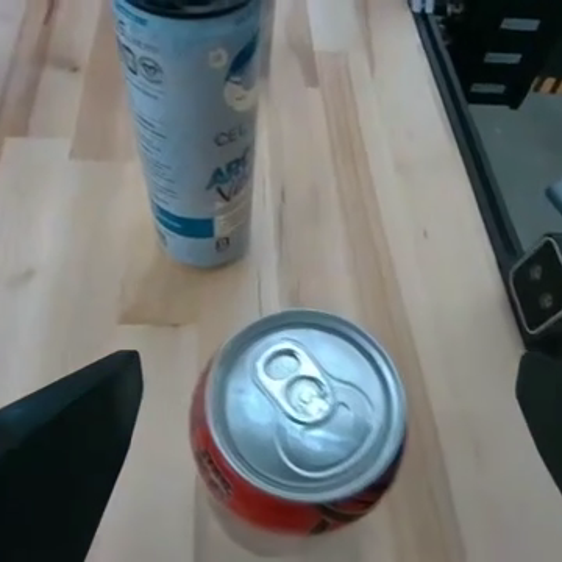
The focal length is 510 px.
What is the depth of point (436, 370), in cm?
28.2
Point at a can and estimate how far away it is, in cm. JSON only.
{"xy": [189, 39], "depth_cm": 17.7}
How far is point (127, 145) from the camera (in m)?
0.35
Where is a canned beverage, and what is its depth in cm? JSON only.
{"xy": [300, 397], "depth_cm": 14.0}
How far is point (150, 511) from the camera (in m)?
0.23
